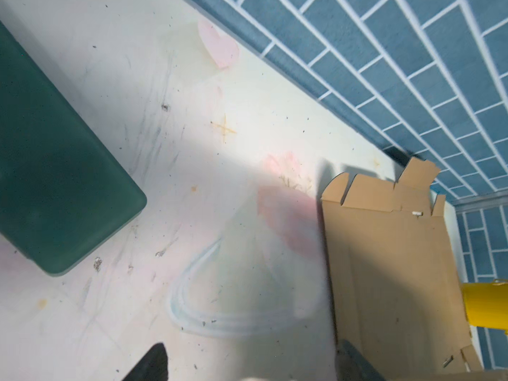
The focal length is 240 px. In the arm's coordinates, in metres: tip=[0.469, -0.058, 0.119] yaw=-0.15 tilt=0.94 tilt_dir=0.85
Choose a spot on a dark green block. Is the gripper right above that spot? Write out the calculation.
Dark green block: pixel (5, 140)
Going straight down, the gripper lands at: (158, 322)
Offset right in the picture ~ -0.098 m
Offset up in the picture ~ 0.095 m
Picture right, in the arm's axes = (cos(yaw), sin(yaw)) = (cos(-0.15), sin(-0.15)) = (0.989, -0.149)
Picture up, in the arm's axes = (-sin(yaw), cos(yaw)) = (0.149, 0.989)
Move = offset right * picture right + offset up * picture up = -0.098 * (0.989, -0.149) + 0.095 * (0.149, 0.989) = (-0.083, 0.109) m
Target = tip + move = (0.469, -0.058) + (-0.083, 0.109) = (0.386, 0.051) m
Length of the move = sqrt((-0.083)**2 + 0.109**2) = 0.137 m
Lined up (within 0.02 m)? 0.137 >= 0.02, so no
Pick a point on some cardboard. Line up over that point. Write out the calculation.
Cardboard: pixel (398, 302)
Going straight down, the gripper lands at: (158, 322)
Offset right in the picture ~ 0.381 m
Offset up in the picture ~ 0.000 m
Picture right, in the arm's axes = (cos(yaw), sin(yaw)) = (cos(-0.15), sin(-0.15)) = (0.989, -0.149)
Picture up, in the arm's axes = (-sin(yaw), cos(yaw)) = (0.149, 0.989)
Move = offset right * picture right + offset up * picture up = 0.381 * (0.989, -0.149) + 0.000 * (0.149, 0.989) = (0.377, -0.057) m
Target = tip + move = (0.469, -0.058) + (0.377, -0.057) = (0.846, -0.115) m
Length of the move = sqrt(0.377**2 + (-0.057)**2) = 0.381 m
Lined up to begin with (within 0.02 m)? 0.381 >= 0.02, so no
